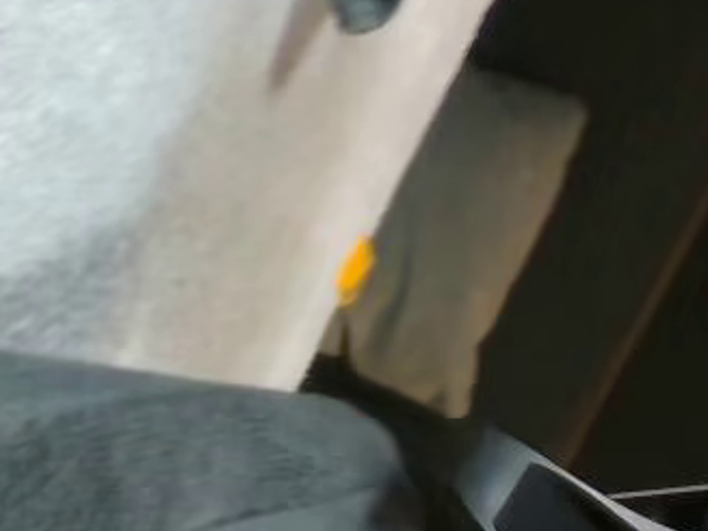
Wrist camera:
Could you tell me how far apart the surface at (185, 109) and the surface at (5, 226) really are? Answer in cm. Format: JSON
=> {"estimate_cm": 8.3}
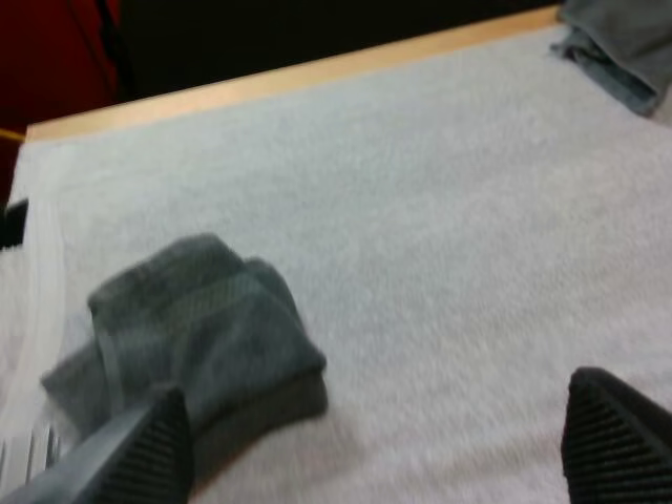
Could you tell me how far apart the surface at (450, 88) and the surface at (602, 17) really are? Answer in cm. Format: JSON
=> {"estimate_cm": 20.0}
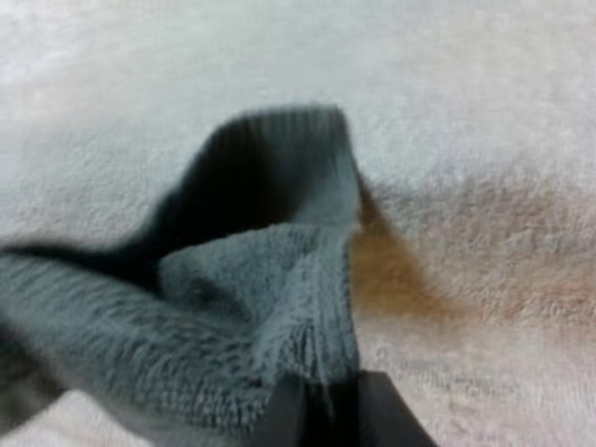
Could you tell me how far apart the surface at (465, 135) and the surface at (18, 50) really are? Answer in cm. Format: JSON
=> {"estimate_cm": 38.2}
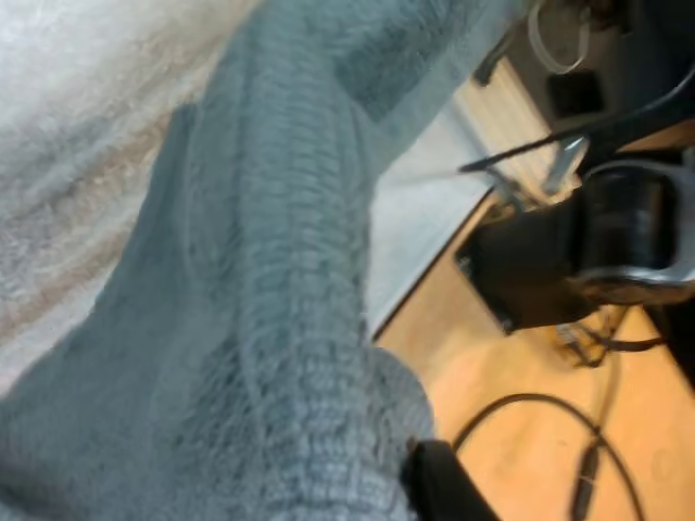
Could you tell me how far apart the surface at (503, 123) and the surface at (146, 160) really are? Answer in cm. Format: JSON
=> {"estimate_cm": 30.6}
